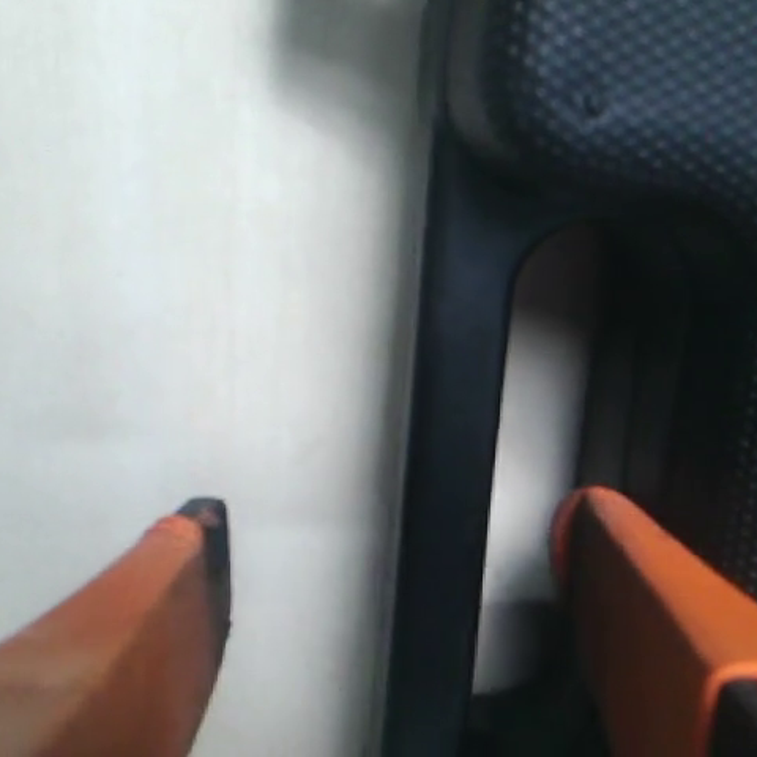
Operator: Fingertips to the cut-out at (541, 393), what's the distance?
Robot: 4.6 cm
